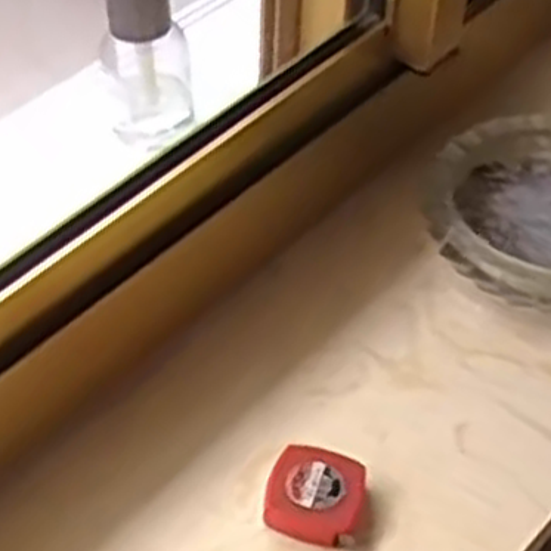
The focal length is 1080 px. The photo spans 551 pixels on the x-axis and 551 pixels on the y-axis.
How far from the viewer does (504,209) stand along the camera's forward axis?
0.705 metres

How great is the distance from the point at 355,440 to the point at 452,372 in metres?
0.078

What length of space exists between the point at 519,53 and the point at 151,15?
30.5cm

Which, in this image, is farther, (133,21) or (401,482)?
(133,21)

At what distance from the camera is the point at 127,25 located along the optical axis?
27.26 inches

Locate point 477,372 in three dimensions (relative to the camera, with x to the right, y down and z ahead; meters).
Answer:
(0.114, 0.055, 0.624)

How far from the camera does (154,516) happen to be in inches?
21.62

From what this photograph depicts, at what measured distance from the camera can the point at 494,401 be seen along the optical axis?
60.6cm

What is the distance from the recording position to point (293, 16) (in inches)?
27.34

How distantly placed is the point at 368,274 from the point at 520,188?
131mm

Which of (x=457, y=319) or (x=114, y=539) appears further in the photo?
(x=457, y=319)

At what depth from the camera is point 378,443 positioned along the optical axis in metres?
0.581

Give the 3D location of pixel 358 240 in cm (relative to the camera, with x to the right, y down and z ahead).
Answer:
(5.0, -2.1, 67.4)

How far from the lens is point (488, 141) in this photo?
28.68 inches

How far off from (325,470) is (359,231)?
0.184m

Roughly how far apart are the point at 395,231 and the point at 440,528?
0.655 ft

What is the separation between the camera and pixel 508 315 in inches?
25.53

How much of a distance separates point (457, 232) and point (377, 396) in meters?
0.118

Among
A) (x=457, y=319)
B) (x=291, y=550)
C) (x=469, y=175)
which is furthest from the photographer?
(x=469, y=175)

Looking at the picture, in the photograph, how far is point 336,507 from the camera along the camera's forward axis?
1.736 feet

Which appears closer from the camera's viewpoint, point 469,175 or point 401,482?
point 401,482

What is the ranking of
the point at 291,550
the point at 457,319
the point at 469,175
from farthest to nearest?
the point at 469,175
the point at 457,319
the point at 291,550

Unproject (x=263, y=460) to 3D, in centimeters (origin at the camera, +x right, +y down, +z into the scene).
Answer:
(-0.6, 9.8, 57.0)
